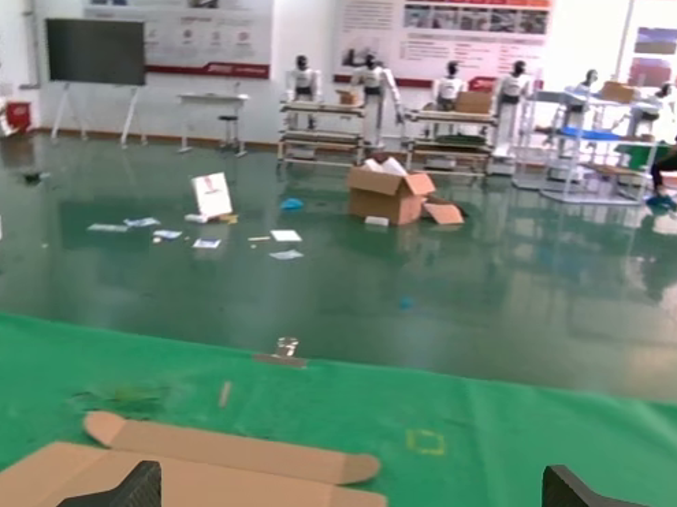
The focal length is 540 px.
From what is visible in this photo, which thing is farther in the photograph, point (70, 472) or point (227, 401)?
point (227, 401)

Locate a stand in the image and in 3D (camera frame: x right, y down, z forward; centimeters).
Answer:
(93,53), at (-319.6, -260.7, 681.8)

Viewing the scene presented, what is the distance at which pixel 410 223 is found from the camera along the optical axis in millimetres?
4627

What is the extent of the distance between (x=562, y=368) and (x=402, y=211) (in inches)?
77.48

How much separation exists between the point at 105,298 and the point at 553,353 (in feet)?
7.38

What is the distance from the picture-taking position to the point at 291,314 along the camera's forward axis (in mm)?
2740

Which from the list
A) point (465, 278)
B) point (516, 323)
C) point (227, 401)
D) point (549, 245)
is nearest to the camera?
point (227, 401)

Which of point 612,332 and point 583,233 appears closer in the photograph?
point 612,332

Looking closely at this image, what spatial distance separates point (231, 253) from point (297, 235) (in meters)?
0.66

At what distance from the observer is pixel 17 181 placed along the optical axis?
5.01 meters

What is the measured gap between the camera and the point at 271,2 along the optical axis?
6704 mm

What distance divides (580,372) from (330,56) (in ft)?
18.05

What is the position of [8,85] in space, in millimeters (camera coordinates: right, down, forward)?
(-4240, -2165, 6668)

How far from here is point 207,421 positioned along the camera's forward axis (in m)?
0.59

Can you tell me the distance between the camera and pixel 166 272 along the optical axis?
311.9 cm

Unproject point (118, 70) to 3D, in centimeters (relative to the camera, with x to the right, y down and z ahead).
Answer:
(-289.6, -241.1, 689.3)

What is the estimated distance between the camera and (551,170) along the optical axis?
6.64 metres

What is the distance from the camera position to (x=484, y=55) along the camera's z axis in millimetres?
6692
